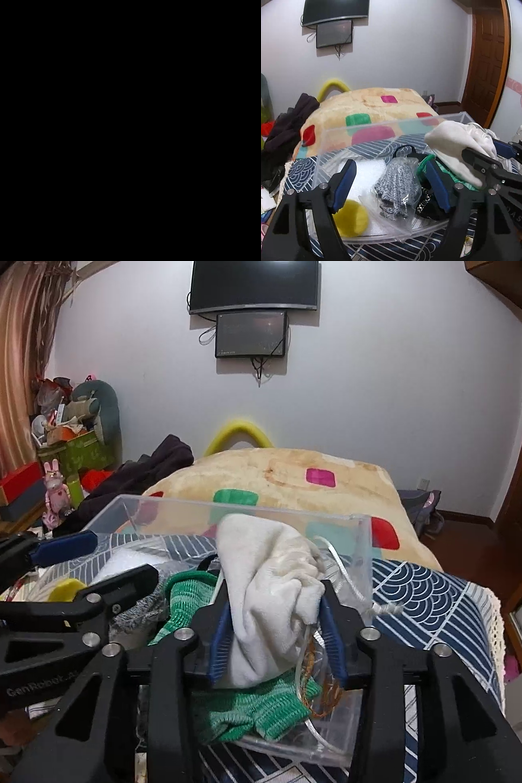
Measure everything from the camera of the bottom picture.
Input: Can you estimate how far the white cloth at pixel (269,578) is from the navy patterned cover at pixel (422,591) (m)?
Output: 0.182m
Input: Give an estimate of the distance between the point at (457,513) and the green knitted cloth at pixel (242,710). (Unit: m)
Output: 2.164m
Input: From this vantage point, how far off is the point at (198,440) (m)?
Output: 1.536m
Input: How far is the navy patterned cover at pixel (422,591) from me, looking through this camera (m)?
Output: 0.196m
